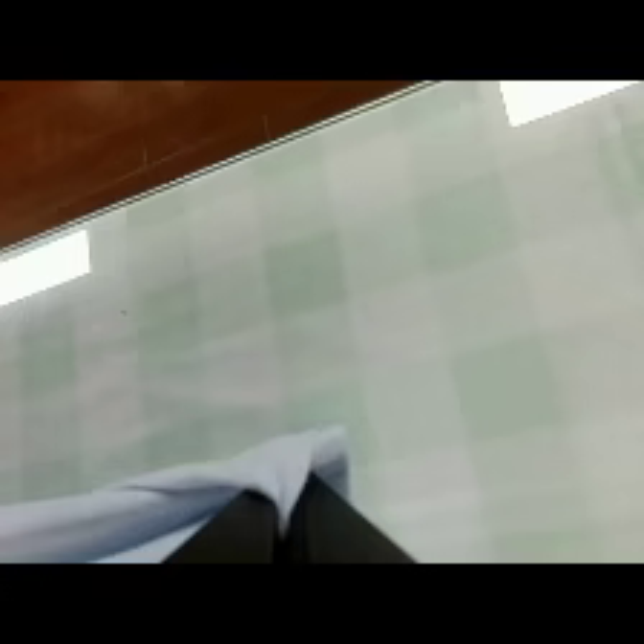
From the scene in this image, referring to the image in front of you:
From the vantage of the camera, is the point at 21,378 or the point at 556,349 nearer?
the point at 556,349

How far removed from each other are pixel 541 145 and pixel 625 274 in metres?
0.069

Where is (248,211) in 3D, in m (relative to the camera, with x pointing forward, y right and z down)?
(0.335, -0.016, -0.075)

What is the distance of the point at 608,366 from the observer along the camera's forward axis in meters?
0.251

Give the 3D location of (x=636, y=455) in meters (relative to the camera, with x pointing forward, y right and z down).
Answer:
(0.244, 0.132, 0.036)

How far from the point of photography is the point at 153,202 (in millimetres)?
360

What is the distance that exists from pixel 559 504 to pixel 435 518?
0.153 ft

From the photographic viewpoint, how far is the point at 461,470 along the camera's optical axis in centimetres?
26.6

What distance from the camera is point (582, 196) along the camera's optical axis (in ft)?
0.900

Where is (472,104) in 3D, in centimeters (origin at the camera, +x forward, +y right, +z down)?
(30.2, 8.9, -11.6)

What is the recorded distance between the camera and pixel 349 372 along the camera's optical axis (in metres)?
0.292

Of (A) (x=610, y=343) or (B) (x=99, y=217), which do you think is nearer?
(A) (x=610, y=343)

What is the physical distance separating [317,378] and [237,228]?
0.093 m

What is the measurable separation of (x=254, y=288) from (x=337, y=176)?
0.068 metres

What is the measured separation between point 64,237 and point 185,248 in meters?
0.082

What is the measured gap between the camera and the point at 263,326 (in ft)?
1.039

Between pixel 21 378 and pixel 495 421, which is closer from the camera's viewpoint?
pixel 495 421

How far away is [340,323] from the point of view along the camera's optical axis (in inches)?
11.90

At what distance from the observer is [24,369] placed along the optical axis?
365 mm

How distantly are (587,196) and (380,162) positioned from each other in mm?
93

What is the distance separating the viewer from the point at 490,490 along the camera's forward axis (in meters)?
0.260
